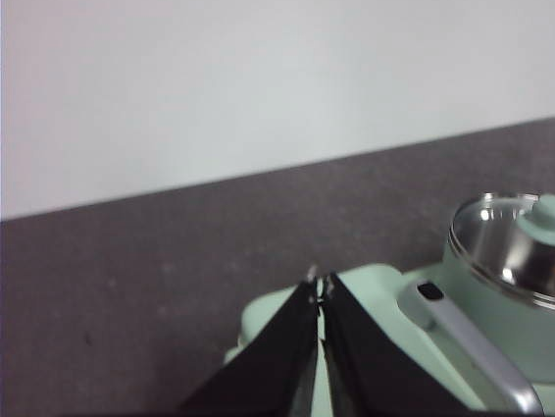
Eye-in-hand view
<question>If you covered the left half of this photo with your hand, would most of the silver handle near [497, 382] still be visible?</question>
<answer>Yes.</answer>
<question>Which side of the silver handle would you tap to send it toward the middle of the picture, right or left?</question>
<answer>Right.</answer>
